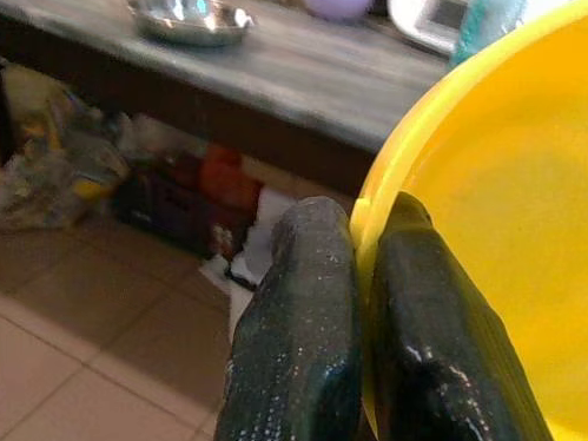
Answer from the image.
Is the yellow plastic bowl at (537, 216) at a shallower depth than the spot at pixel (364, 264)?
no
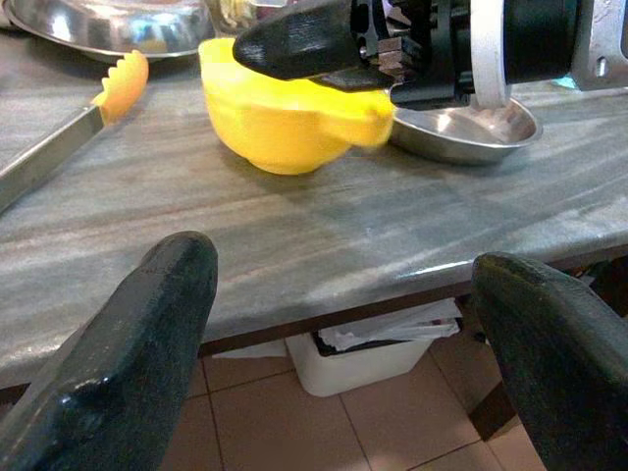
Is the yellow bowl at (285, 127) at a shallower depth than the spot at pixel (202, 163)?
yes
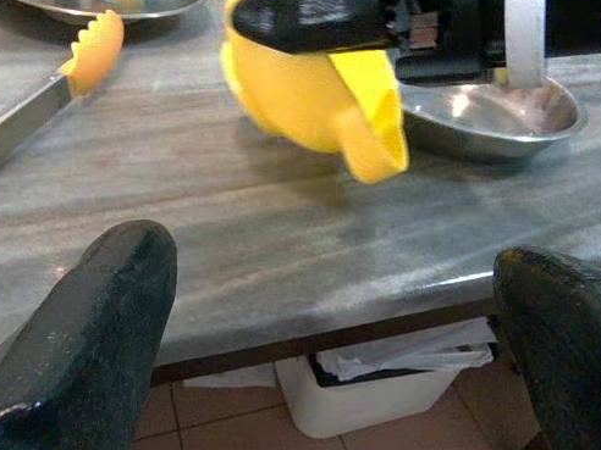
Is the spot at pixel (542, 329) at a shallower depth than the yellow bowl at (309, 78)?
yes
